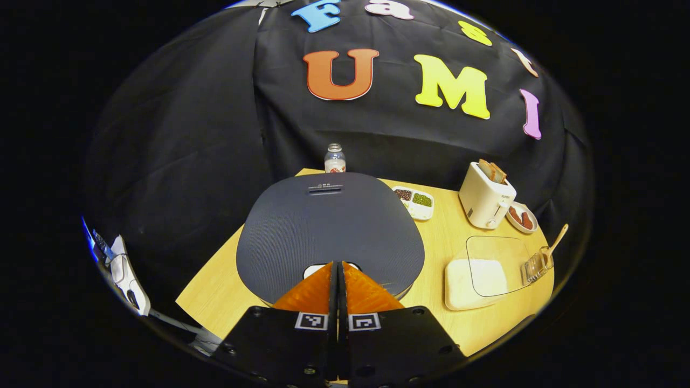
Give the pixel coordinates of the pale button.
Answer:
(312, 268)

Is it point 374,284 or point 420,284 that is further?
point 420,284

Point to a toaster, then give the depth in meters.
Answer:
(485, 199), 0.366 meters

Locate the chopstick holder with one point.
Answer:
[536, 264]

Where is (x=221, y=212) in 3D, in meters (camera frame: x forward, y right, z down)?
(0.694, -0.606, 0.092)

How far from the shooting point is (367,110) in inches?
23.86

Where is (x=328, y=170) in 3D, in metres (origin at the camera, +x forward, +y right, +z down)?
(0.521, -0.049, -0.090)

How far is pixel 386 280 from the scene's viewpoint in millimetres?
153

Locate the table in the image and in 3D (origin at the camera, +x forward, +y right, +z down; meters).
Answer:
(441, 243), at (0.383, 0.256, 0.142)

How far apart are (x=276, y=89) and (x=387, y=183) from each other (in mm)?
697

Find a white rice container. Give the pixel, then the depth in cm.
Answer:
[474, 277], 24.2 cm

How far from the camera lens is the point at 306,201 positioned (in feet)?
0.77

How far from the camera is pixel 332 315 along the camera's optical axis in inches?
2.74

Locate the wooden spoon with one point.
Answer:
(560, 238)

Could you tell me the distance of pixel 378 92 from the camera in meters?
0.55

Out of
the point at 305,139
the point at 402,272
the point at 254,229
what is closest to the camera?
the point at 402,272

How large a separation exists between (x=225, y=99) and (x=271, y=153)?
42.4 centimetres

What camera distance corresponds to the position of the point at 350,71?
1.697 feet

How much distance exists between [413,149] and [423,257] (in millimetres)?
608

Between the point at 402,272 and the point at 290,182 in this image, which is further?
the point at 290,182

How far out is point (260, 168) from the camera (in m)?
0.82

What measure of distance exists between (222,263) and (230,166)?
54.8 cm

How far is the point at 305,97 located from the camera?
2.024 ft
